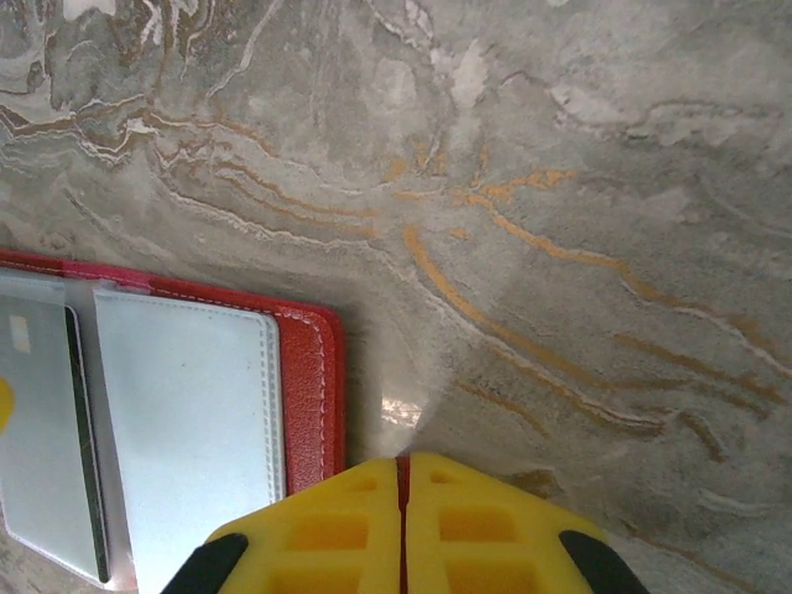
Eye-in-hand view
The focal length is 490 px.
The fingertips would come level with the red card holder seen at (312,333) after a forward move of 1.3 cm.
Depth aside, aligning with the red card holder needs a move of 1.8 cm left and 2.5 cm up.
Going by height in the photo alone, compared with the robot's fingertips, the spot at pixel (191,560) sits lower.
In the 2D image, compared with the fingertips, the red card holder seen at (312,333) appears higher.
